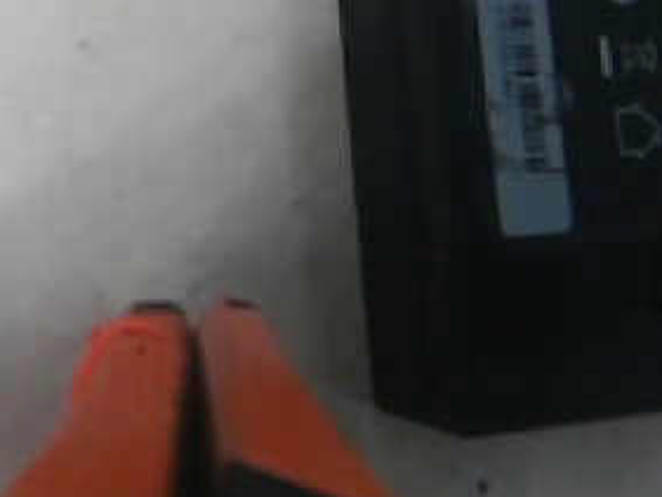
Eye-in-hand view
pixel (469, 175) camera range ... 13.0 centimeters.
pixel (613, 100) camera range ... 13.7 centimeters.
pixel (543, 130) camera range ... 13.4 centimeters.
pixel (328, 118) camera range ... 15.1 centimeters.
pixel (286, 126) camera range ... 14.8 centimeters.
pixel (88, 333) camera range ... 13.9 centimeters.
